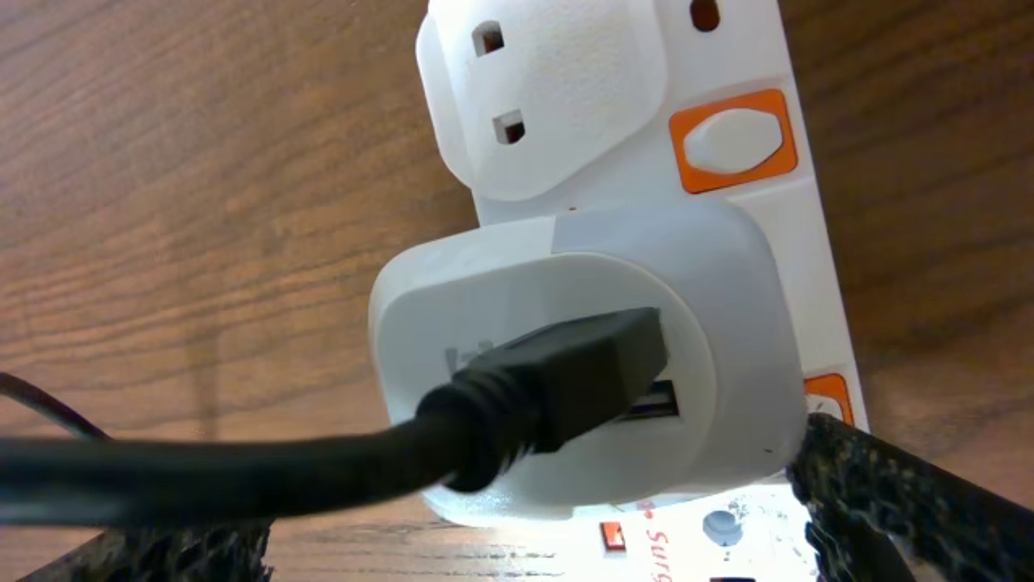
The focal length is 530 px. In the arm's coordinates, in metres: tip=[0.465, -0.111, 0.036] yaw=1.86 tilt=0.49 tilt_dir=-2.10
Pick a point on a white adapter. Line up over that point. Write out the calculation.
White adapter: at (511, 277)
Where the gripper would land: (510, 481)
Offset right in the picture ≈ 0.006 m
Offset up in the picture ≈ 0.038 m
Picture right, in the arm's axes = (cos(yaw), sin(yaw)) = (cos(1.86), sin(1.86)) = (-0.285, 0.958)
Picture up, in the arm's axes = (-sin(yaw), cos(yaw)) = (-0.958, -0.285)
Move = offset right × picture right + offset up × picture up = 0.006 × (-0.285, 0.958) + 0.038 × (-0.958, -0.285) = (-0.038, -0.005) m
New position = tip + move = (0.465, -0.111) + (-0.038, -0.005) = (0.427, -0.116) m
Distance to move = √((-0.038)² + (-0.005)²) = 0.038 m
Lined up before the move (within 0.02 m)? 0.038 ≥ 0.02, so no
